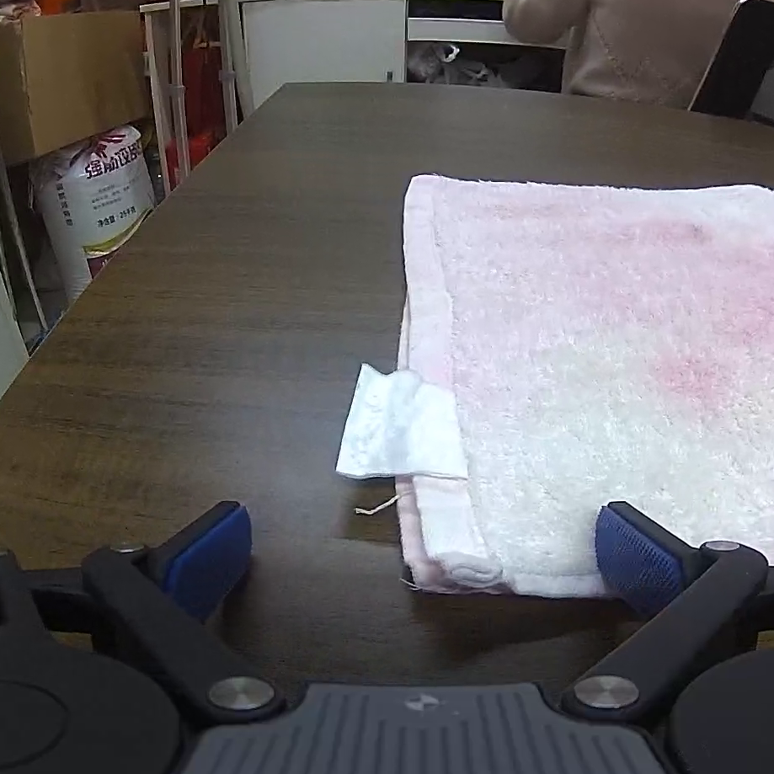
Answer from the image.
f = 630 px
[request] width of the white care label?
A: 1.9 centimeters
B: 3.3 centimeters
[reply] B
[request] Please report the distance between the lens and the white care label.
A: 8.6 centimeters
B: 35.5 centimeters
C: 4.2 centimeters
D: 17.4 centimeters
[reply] D
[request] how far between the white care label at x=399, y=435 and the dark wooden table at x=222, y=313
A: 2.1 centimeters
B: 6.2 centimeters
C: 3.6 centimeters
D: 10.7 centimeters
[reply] D
